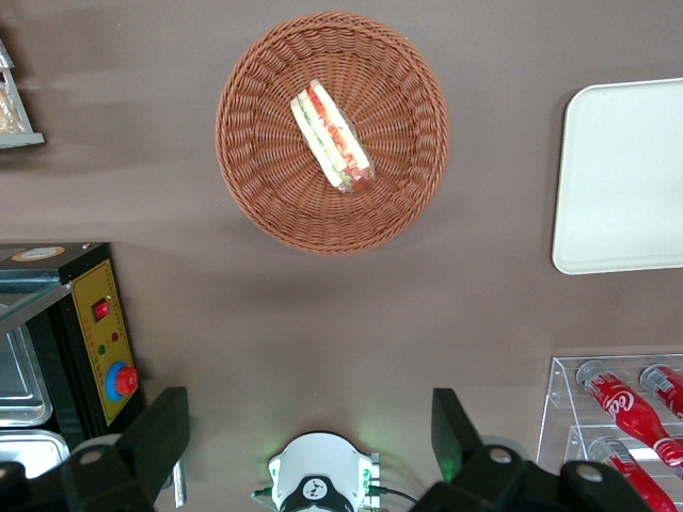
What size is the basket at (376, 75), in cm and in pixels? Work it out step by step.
Physical size ≈ 29.0 cm
Edge pixels: (279, 240), (385, 26)
Apparent size = √((385 − 279)² + (240 − 26)²) = 239 px
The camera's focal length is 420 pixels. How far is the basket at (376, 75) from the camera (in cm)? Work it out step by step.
Depth = focal length × physical size / apparent size = 420 × 29.0 / 239 = 51.0 cm
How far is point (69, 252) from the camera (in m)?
0.574
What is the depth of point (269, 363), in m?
0.694
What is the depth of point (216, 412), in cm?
73.0
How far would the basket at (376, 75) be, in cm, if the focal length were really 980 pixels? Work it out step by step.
Depth = focal length × physical size / apparent size = 980 × 29.0 / 239 = 118.9 cm
